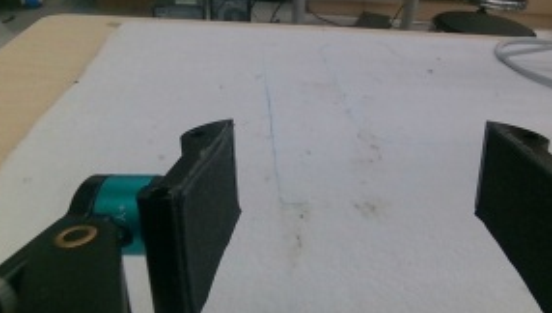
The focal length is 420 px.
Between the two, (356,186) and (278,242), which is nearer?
(278,242)

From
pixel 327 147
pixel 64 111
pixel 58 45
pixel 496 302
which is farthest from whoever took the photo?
pixel 58 45

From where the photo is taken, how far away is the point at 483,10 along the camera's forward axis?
1.52 metres

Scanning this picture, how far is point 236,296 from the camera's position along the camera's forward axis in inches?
6.90

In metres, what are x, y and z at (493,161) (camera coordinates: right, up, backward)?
(0.051, -0.001, -0.094)

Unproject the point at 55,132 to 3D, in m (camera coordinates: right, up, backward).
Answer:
(-0.134, 0.015, -0.269)

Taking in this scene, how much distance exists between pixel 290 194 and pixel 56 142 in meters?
0.14

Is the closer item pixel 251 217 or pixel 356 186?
pixel 251 217

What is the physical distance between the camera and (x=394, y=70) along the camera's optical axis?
37.2cm

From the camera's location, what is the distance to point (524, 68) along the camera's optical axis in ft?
1.26

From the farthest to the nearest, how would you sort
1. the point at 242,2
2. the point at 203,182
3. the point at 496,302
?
the point at 242,2 → the point at 496,302 → the point at 203,182

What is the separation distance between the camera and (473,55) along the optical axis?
1.380ft

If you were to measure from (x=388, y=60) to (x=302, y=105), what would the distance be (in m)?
0.13

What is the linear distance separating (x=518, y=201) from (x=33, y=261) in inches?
3.45

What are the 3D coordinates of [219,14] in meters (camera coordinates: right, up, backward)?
(-0.220, 0.559, -1.646)

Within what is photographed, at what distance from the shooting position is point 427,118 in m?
0.30

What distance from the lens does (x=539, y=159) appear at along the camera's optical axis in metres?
0.08

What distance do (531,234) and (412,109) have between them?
0.24 m

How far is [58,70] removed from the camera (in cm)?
37.0

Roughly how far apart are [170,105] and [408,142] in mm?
166

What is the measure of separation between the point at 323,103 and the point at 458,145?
0.10 metres

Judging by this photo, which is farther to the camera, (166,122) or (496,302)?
(166,122)

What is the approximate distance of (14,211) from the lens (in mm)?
212
